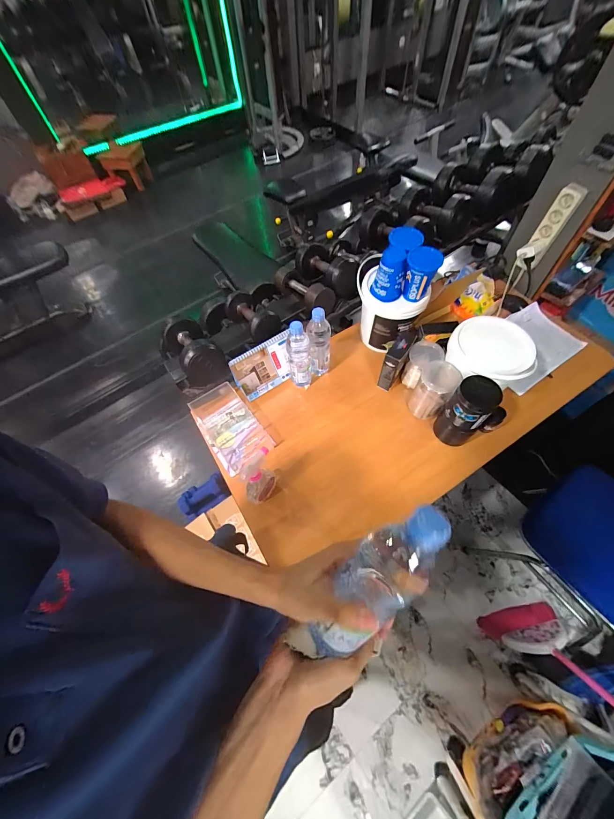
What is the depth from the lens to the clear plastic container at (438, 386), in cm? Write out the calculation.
Opposite edges: (450, 363), (413, 416)
Real size across the line of sight ≈ 18.3 cm
Size in the image = √((450 − 413)² + (416 − 363)²) = 65 px
Focal length ≈ 310 px
Depth = focal length × real size ÷ size in the image = 310 × 18.3 ÷ 65 = 87.3 cm
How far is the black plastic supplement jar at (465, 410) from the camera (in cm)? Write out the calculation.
Opposite edges: (495, 381), (447, 445)
Real size across the line of sight ≈ 20.6 cm
Size in the image = √((495 − 447)² + (445 − 381)²) = 80 px
Depth = focal length × real size ÷ size in the image = 310 × 20.6 ÷ 80 = 79.8 cm
